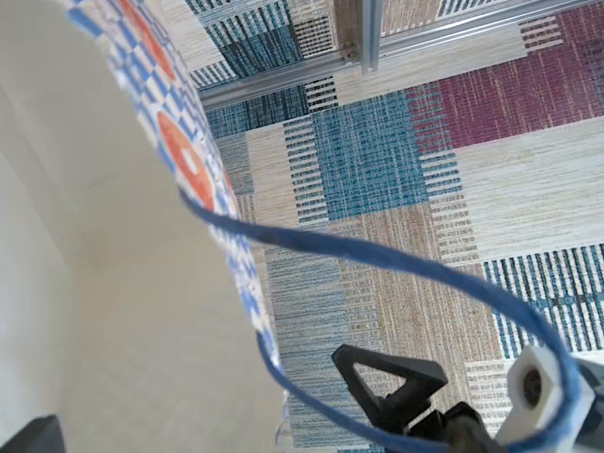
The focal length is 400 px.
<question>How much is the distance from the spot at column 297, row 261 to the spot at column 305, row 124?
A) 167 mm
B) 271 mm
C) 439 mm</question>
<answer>B)</answer>
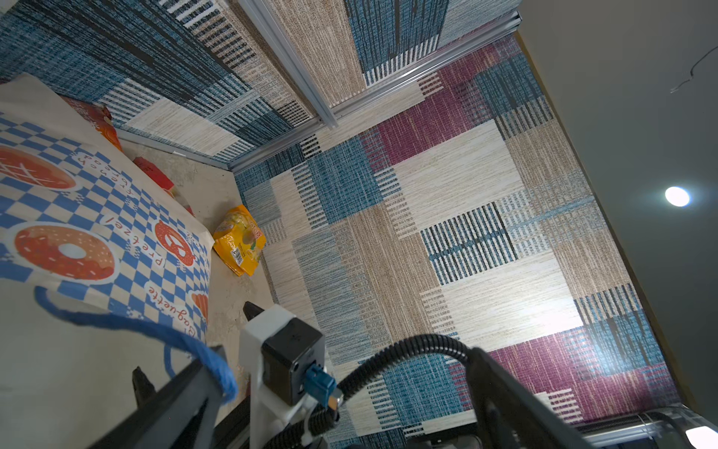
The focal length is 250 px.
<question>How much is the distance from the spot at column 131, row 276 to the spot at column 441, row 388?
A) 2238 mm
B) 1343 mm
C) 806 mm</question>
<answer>C)</answer>
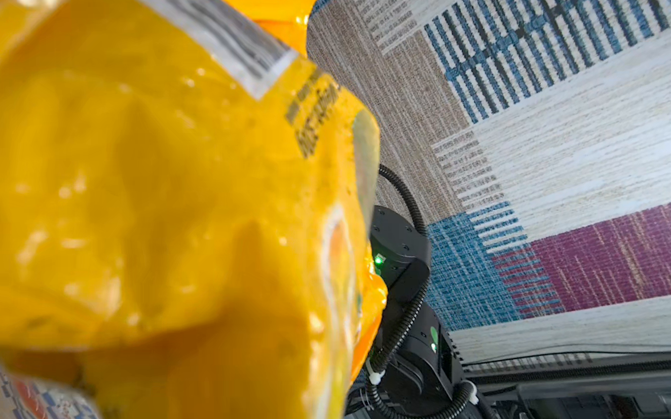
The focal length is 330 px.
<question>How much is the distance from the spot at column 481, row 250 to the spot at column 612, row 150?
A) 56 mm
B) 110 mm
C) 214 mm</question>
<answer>C)</answer>
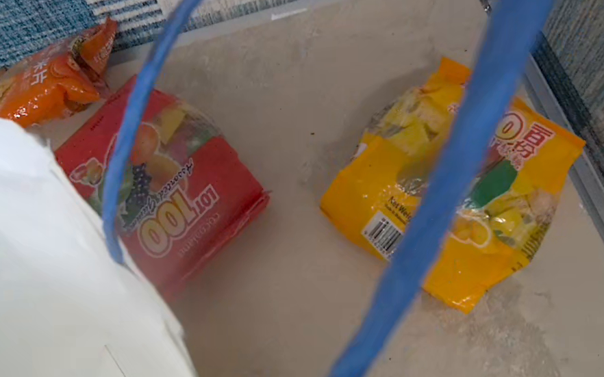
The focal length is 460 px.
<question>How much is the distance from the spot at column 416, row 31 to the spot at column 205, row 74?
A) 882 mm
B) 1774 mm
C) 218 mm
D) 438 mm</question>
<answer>C)</answer>
